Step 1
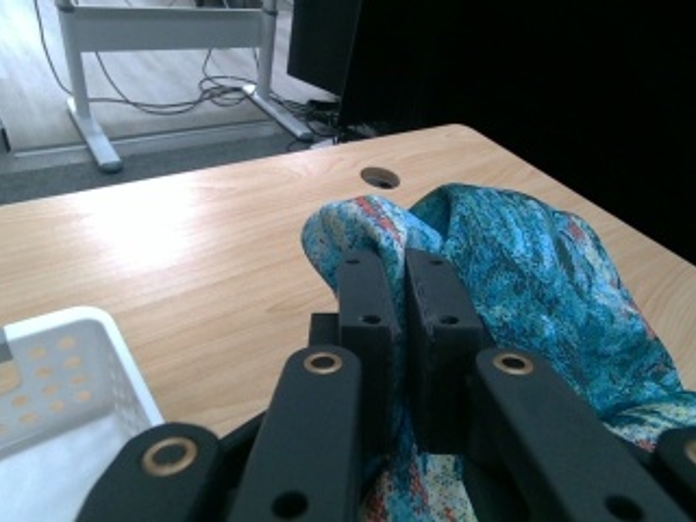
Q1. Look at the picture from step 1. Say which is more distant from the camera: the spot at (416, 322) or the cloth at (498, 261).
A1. the cloth at (498, 261)

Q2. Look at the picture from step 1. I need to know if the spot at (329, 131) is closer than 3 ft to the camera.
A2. no

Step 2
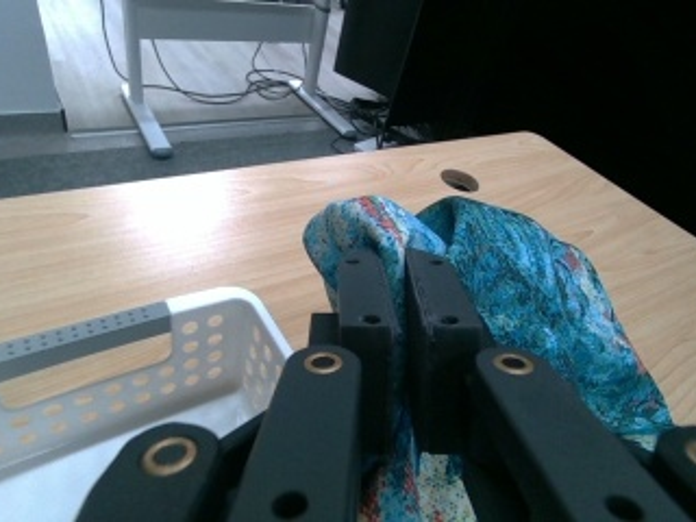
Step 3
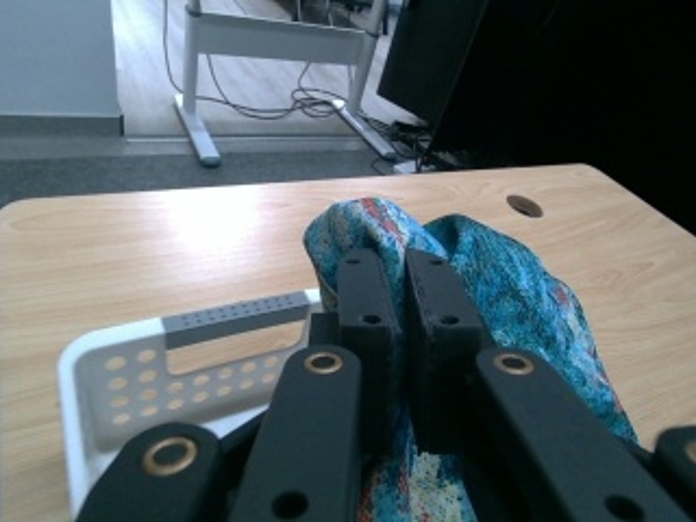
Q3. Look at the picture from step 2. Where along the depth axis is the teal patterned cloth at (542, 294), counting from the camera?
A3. Close to 0.4 ft.

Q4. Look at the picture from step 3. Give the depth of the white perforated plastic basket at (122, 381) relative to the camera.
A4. About 0.8 ft.

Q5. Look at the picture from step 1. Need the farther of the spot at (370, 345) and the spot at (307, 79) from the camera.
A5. The spot at (307, 79) is deeper.

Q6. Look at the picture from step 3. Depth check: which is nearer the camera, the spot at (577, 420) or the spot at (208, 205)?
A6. The spot at (577, 420), by the look of it.

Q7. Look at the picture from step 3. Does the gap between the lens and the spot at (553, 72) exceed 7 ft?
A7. no

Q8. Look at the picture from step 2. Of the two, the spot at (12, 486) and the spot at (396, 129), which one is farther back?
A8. Probably the spot at (396, 129).

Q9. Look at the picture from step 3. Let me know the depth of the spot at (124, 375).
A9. The depth is 0.8 ft.

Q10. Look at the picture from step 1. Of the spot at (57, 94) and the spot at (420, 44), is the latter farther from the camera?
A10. no

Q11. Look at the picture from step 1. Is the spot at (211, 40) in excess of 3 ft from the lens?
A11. yes

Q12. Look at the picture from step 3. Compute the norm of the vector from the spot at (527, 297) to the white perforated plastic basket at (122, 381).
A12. Around 0.7 ft, point to point.

